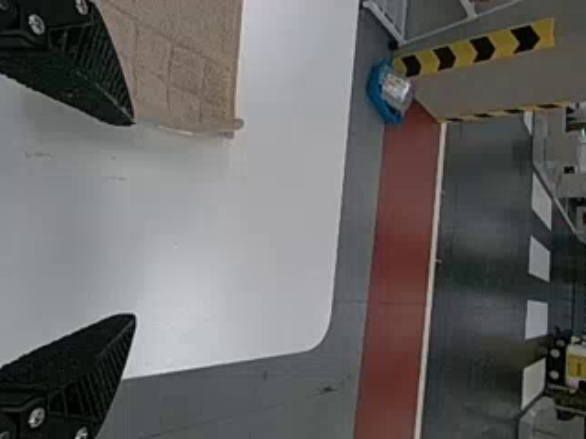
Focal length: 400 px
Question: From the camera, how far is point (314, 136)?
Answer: The distance between the lens and point (314, 136) is 0.438 metres.

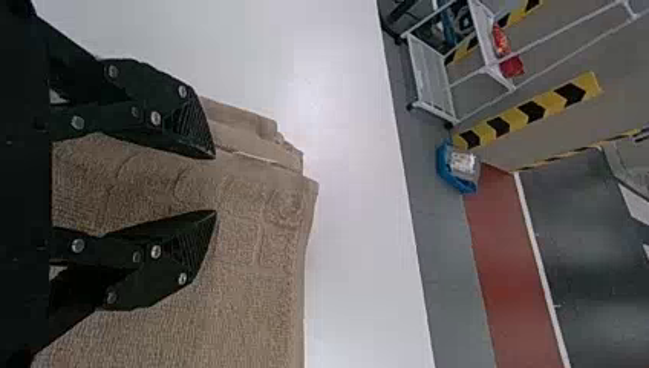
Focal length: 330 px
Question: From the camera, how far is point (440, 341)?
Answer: The distance between the lens and point (440, 341) is 1.516 metres.

